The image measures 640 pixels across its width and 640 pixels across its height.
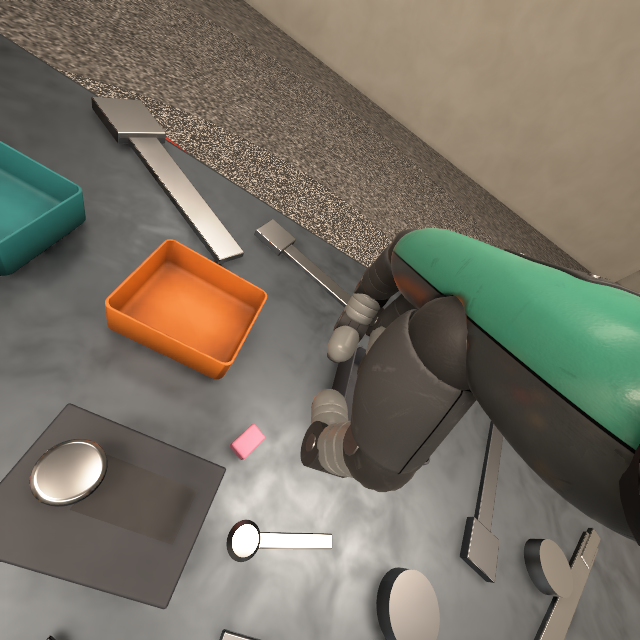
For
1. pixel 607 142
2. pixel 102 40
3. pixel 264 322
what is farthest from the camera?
pixel 607 142

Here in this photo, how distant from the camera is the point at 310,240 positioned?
0.583 meters

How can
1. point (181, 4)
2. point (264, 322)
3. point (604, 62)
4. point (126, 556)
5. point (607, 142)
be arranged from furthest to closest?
point (607, 142) > point (604, 62) > point (181, 4) > point (264, 322) > point (126, 556)

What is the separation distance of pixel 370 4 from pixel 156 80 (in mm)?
2638

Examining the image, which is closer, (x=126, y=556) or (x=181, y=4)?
(x=126, y=556)

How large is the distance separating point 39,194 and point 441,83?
14.448 ft

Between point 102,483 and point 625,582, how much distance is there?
2.678ft

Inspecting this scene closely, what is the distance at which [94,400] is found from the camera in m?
0.305

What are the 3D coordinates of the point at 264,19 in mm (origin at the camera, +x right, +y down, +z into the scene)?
(-618, -3345, 3449)

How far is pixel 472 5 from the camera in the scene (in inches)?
119.64

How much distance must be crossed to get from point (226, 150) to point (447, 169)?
9.902 ft

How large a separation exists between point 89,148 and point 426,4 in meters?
4.194

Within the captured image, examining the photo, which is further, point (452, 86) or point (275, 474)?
point (452, 86)

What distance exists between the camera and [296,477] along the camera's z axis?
14.15 inches

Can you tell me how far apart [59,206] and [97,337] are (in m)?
0.147

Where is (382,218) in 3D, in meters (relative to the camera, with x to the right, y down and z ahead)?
(0.504, -0.818, 2.497)

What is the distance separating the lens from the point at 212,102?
217.0 centimetres

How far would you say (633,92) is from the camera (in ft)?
10.481

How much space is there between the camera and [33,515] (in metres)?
0.195

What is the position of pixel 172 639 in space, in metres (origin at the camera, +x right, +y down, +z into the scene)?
(-0.120, 0.259, 0.251)

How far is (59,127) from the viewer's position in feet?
1.453

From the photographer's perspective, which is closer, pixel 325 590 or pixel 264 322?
pixel 325 590

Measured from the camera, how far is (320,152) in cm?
255.1
